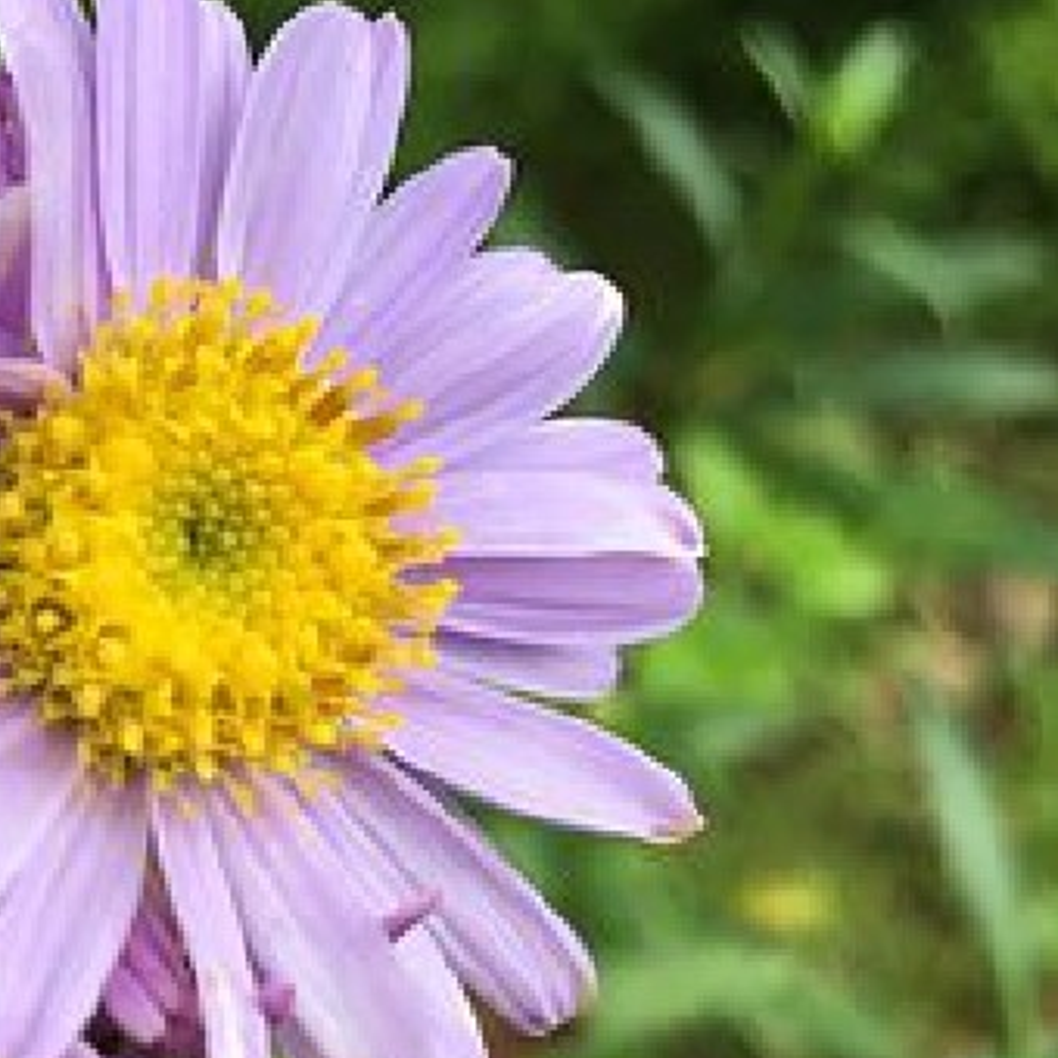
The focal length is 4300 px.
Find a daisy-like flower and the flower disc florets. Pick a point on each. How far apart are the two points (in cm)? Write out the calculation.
Daisy-like flower: pixel (144, 589), depth ≈ 13.3 cm
Flower disc florets: pixel (206, 543), depth ≈ 13.6 cm
Gap across the image ≈ 0.3 cm
Depth gap = 13.6 - 13.3 = 0.3 cm
Distance = √(gap across the image² + depth gap²) = √(0.3² + 0.3²) = 0.4 cm
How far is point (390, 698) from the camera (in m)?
0.14
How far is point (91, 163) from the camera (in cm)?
13.1
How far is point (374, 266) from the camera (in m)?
0.14
